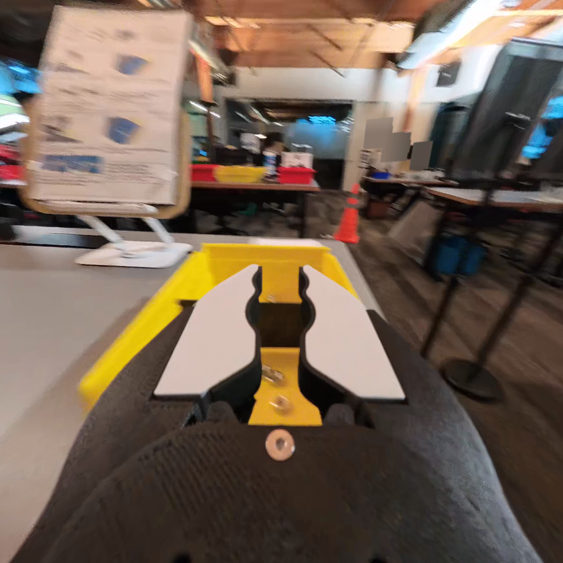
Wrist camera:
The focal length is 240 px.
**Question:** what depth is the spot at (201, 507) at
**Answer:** 0.042 m.

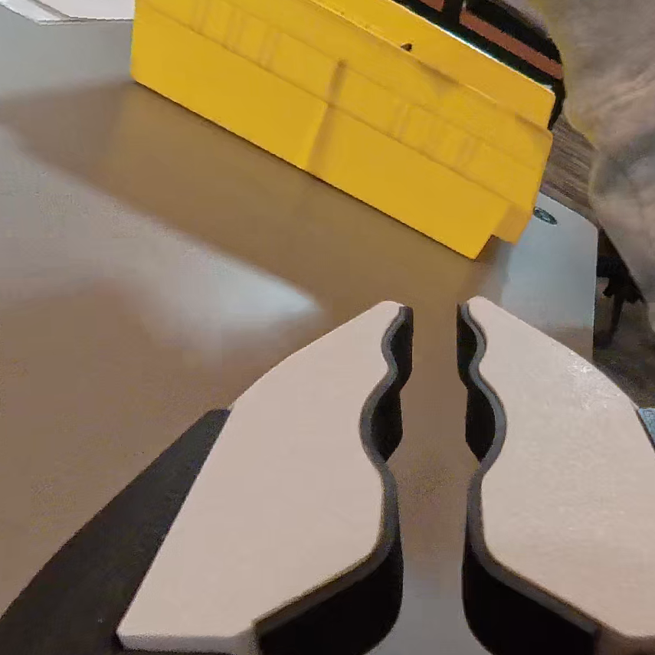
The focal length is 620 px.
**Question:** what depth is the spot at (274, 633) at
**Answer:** 0.065 m.

